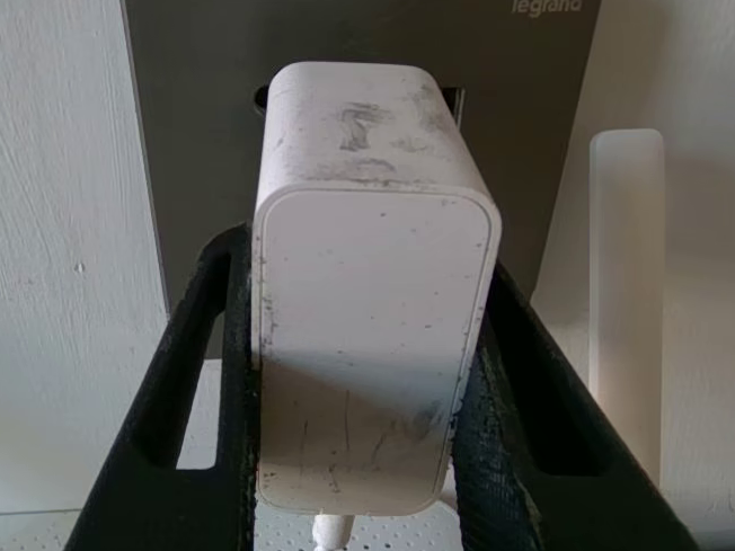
Would the adapter lead if the socket and the adapter got reeled in toward the camera together?

Yes

If a sheet slid horizontally across the camera's lens and covered the socket before the adapter, which side did it come in from, left or right?

Left

Of the two ends of the x-interval covering the adapter and the socket, which, right or left, is set by the socket?

Left

If this scene were split into depth-ordered layers for compositing, would the layer for the adapter sit below the layer for the socket?

No

